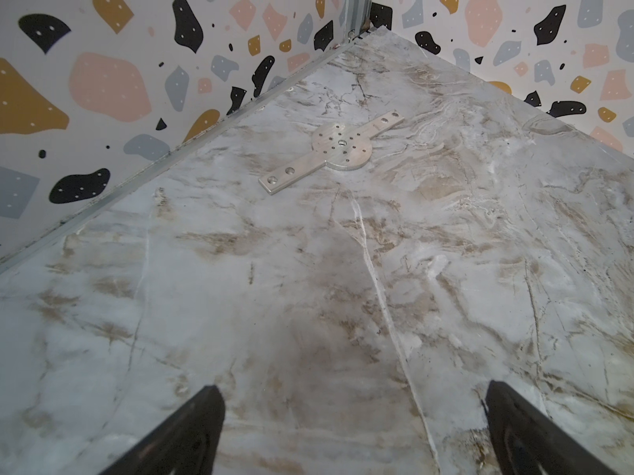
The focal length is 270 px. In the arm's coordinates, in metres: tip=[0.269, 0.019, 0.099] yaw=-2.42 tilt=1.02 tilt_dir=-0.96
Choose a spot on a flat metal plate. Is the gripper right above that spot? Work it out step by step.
Flat metal plate: at (338, 148)
Going straight down, the gripper lands at: (327, 412)
Error right in the image ≈ 0.001 m
Error up in the image ≈ 0.230 m
Image right, in the arm's axes = (cos(yaw), sin(yaw)) = (cos(-2.42), sin(-2.42)) = (-0.751, -0.661)
Image up, in the arm's axes = (-sin(yaw), cos(yaw)) = (0.661, -0.751)
Move = error right × image right + error up × image up = 0.001 × (-0.751, -0.661) + 0.230 × (0.661, -0.751) = (0.151, -0.173) m
Goal = tip + move = (0.269, 0.019) + (0.151, -0.173) = (0.420, -0.154) m
Length of the move = √(0.151² + (-0.173)²) = 0.230 m
Lined up (within 0.02 m)? 0.230 ≥ 0.02, so no
